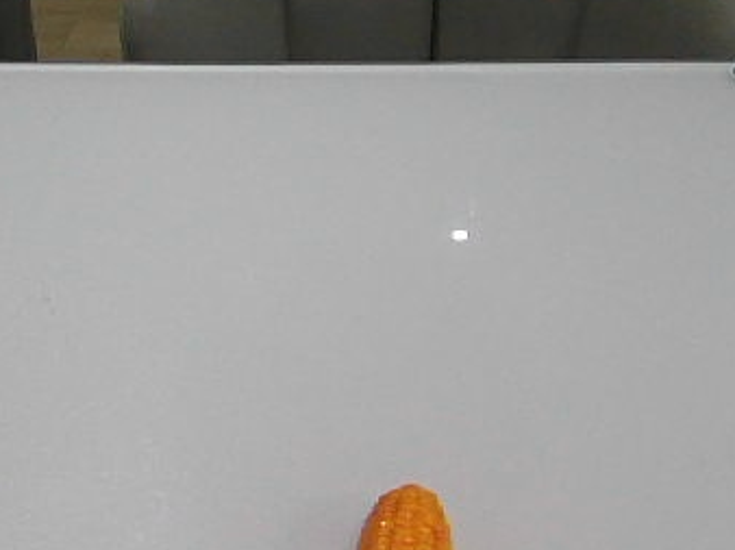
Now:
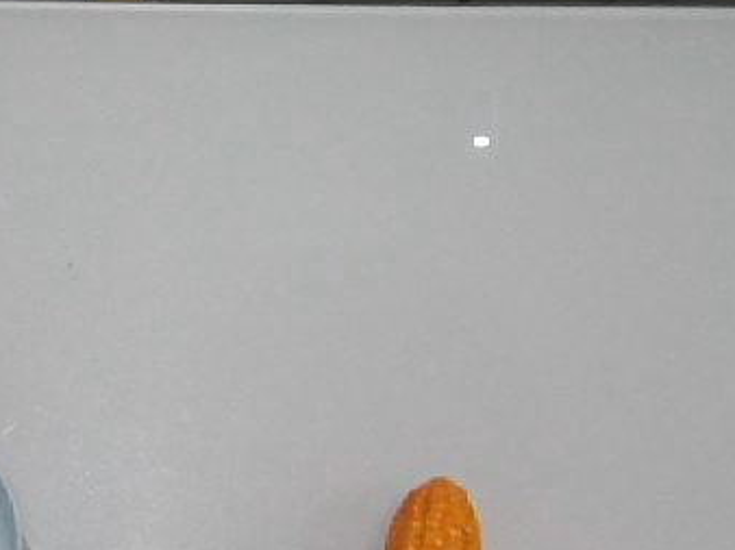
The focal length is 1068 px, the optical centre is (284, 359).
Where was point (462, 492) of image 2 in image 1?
[432, 495]
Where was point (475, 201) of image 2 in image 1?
[442, 234]
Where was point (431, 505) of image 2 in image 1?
[402, 506]
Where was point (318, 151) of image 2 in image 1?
[291, 192]
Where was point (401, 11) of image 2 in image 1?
[370, 68]
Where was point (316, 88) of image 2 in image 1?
[289, 136]
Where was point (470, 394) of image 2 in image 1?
[440, 410]
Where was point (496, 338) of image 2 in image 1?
[465, 357]
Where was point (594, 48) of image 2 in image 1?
[555, 99]
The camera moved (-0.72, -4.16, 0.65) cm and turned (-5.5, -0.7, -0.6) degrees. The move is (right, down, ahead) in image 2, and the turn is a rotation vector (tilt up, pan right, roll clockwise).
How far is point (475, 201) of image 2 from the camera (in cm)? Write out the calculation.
Same point in image 1: (442, 234)
Lens distortion: small
Corrected for the turn = (442, 234) rotated by (5.5, 0.7, 0.6) degrees = (460, 130)
Shift in y = 130 - 201 = -71 px
Pixels from centre = 130 - 359 = -229 px
Depth = (focal length * move down - pixels from centre * move ahead) / shift = (1068 * (-4.16) - (-229) * 0.65) / (-71) = (-4442.88 - (-148.85)) / (-71) = -4294.03 / (-71) = 60.5 cm
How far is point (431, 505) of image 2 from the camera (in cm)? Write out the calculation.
Same point in image 1: (402, 506)
Lens distortion: small
Corrected for the turn = (402, 506) rotated by (5.5, 0.7, 0.6) degrees = (413, 404)
Shift in y = 404 - 505 = -101 px
Pixels from centre = 404 - 359 = 45 px
Depth = (focal length * move down - pixels from centre * move ahead) / shift = (1068 * (-4.16) - 45 * 0.65) / (-101) = (-4442.88 - 29.25) / (-101) = -4472.13 / (-101) = 44.3 cm
